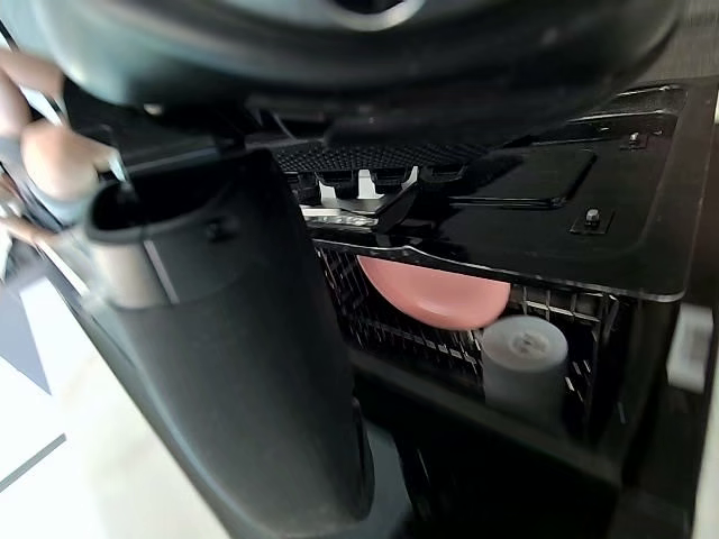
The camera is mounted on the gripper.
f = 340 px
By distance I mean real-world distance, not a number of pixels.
measured distance the spot at (205, 102) to the spot at (336, 404):
55 millimeters
the spot at (328, 454) distance from viewpoint:
67 millimeters
real distance the spot at (399, 151) to the spot at (266, 221):
29 millimeters
straight-line distance the spot at (333, 504) to the spot at (328, 454):
14 millimeters
